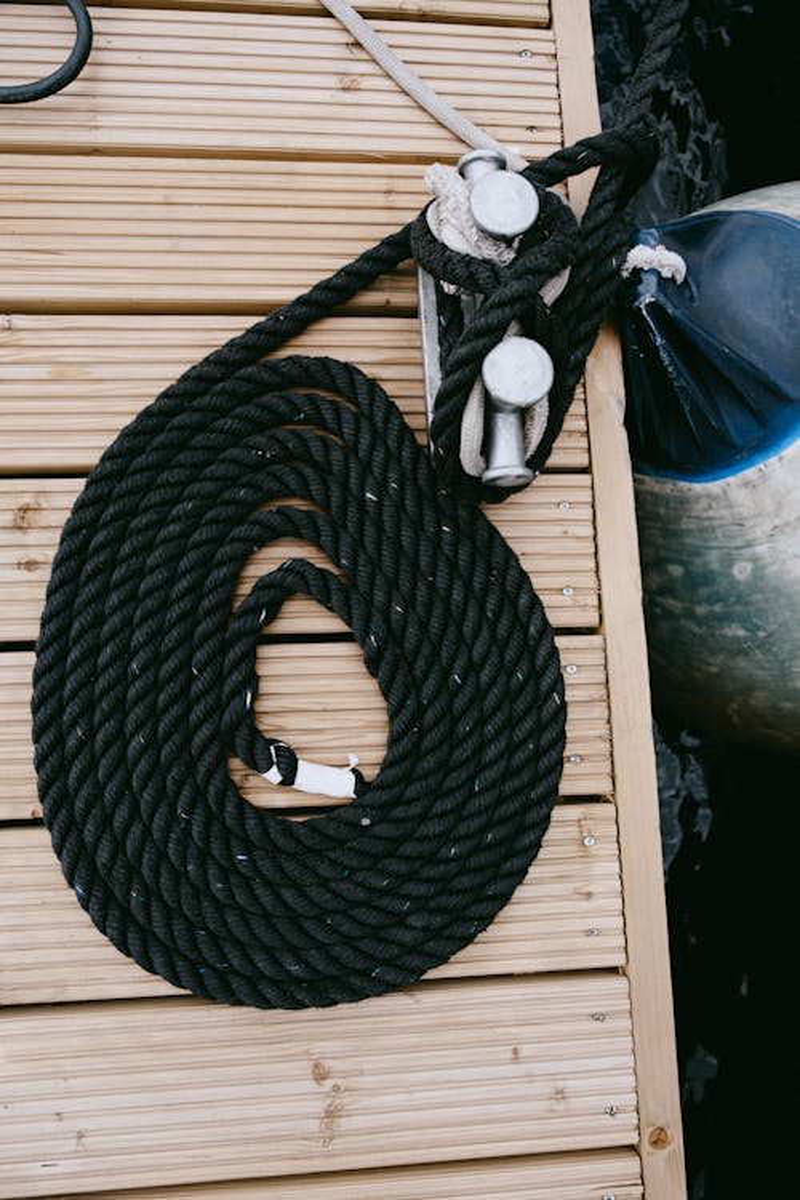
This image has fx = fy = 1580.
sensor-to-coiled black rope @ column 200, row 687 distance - 138 cm
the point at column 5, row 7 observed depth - 149 cm
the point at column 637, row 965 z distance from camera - 143 cm
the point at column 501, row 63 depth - 156 cm
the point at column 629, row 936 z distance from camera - 143 cm
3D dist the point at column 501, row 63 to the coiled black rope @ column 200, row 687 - 69 cm
